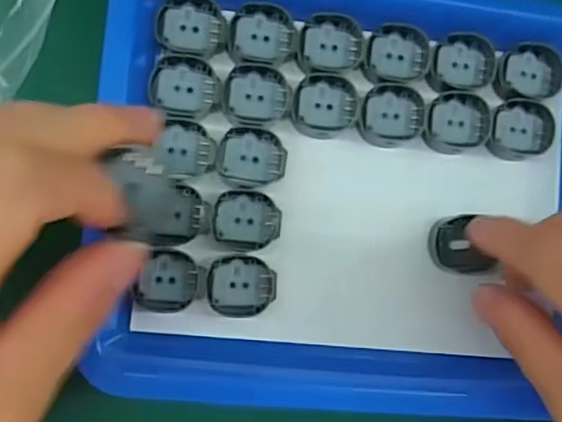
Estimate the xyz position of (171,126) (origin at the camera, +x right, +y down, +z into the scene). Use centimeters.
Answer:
(-4.4, -3.4, 24.4)

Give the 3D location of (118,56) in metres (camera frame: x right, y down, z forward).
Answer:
(-0.062, -0.059, 0.230)

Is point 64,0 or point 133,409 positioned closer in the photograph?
point 64,0

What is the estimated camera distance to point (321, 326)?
25.7 centimetres

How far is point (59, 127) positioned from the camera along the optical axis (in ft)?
0.55

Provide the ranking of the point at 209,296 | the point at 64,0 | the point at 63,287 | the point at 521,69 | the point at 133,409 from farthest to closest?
1. the point at 133,409
2. the point at 521,69
3. the point at 209,296
4. the point at 64,0
5. the point at 63,287

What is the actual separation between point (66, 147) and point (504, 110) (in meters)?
0.19

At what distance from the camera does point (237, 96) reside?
0.819 ft

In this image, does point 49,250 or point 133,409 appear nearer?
point 49,250

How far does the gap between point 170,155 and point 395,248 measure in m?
0.10

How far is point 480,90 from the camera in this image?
26.4cm

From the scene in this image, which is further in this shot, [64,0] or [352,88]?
[352,88]

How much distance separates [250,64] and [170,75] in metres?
0.03

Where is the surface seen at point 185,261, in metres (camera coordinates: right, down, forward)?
(-0.038, 0.020, 0.242)

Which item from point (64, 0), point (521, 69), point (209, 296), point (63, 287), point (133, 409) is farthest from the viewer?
point (133, 409)

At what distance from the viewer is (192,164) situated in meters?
0.24

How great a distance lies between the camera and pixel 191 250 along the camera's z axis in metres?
0.24

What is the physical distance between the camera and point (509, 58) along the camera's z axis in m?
0.27

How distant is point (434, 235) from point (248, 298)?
8.6cm

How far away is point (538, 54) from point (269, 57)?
4.78 inches

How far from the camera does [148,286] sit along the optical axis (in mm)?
238

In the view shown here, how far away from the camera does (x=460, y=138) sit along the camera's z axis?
262mm

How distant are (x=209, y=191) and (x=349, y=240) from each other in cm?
6.5
